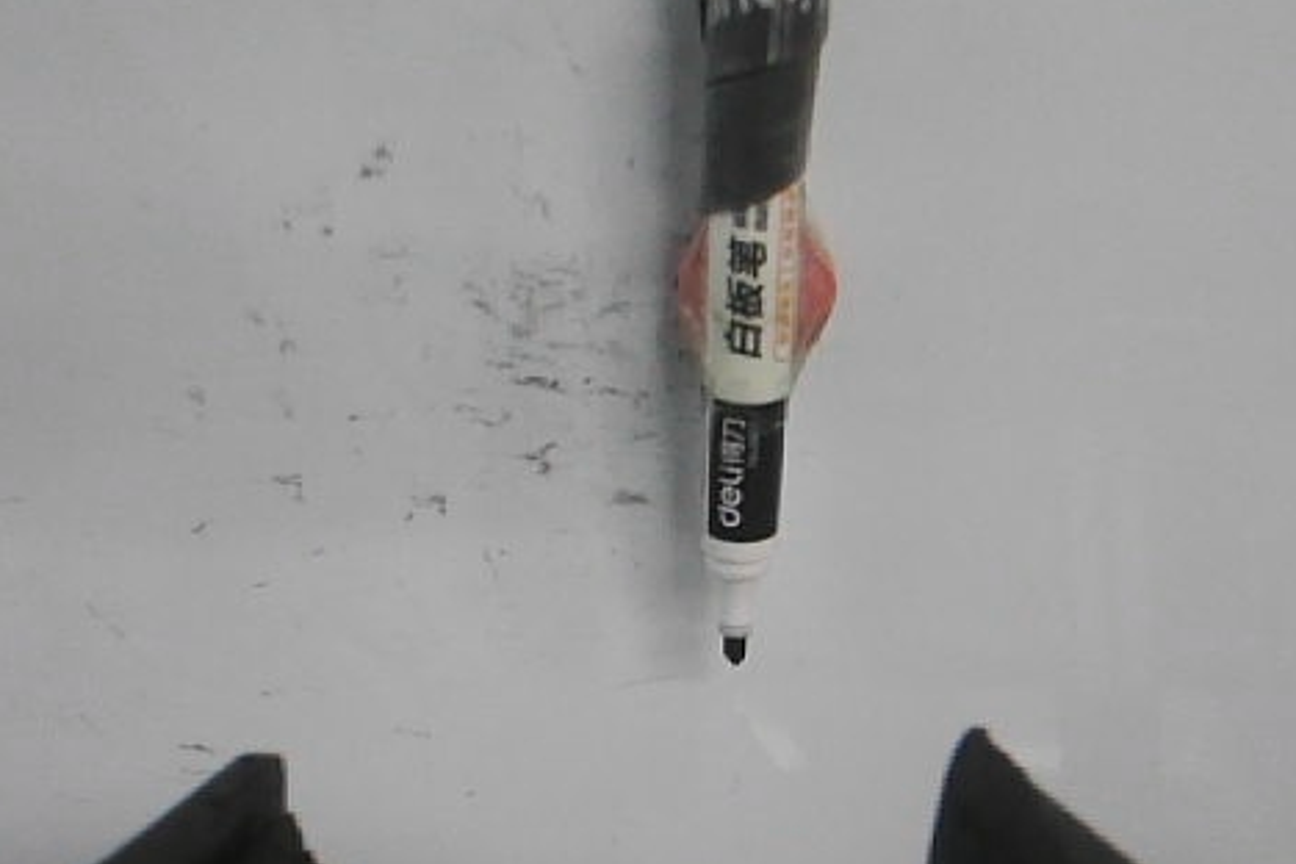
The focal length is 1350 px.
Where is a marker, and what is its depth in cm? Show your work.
Pixel: (754, 275)
Edges: (679, 303), (832, 303)
Span in the image = 832 - 679 = 153 px
Actual span ≈ 2.7 cm
Distance from the camera = focal length * actual span / span in the image = 1350 * 2.7 / 153 = 23.8 cm
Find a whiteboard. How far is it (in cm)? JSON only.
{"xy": [225, 386], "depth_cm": 26.3}
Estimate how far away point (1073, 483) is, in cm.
27.8
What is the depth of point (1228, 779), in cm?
31.2
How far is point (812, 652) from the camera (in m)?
0.293
